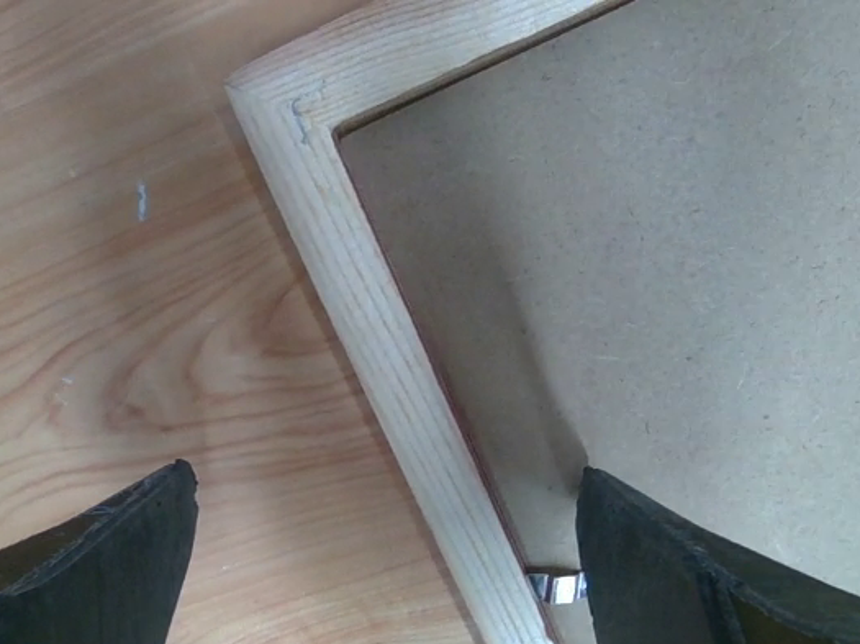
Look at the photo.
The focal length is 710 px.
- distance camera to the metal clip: 163 mm
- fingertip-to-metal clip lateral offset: right 40 mm
